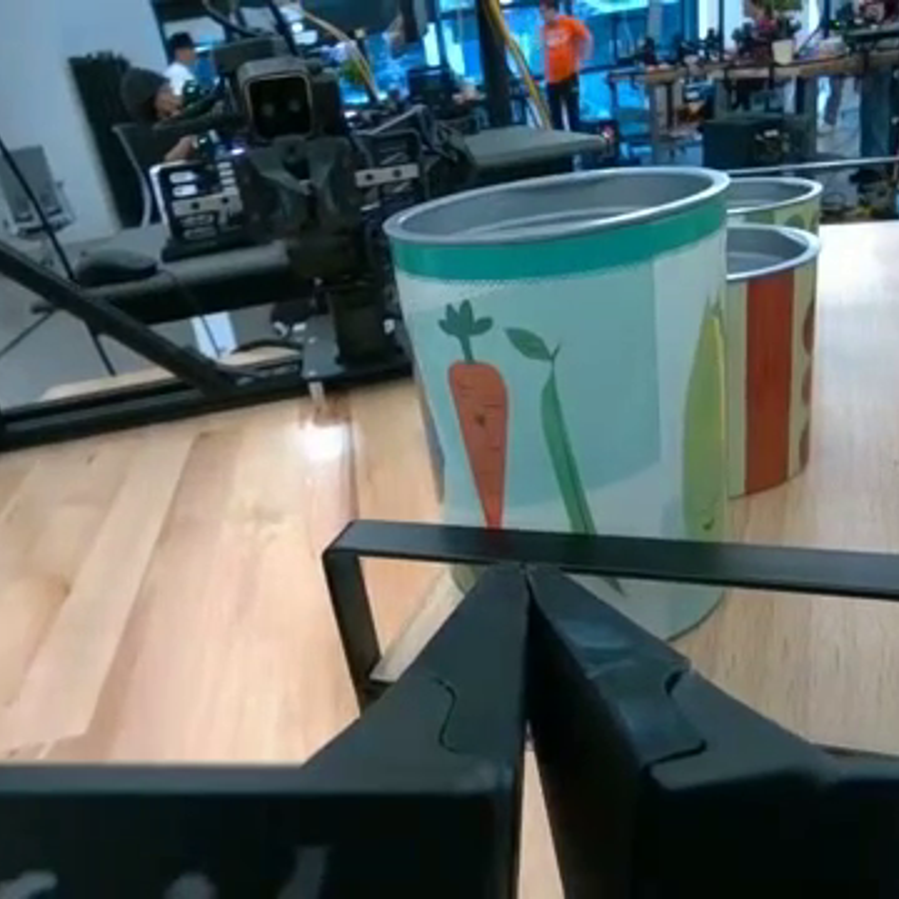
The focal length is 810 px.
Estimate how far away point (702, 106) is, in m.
4.16
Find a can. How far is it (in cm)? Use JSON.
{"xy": [555, 270], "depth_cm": 13.3}
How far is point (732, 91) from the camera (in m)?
4.10
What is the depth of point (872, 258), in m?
0.40
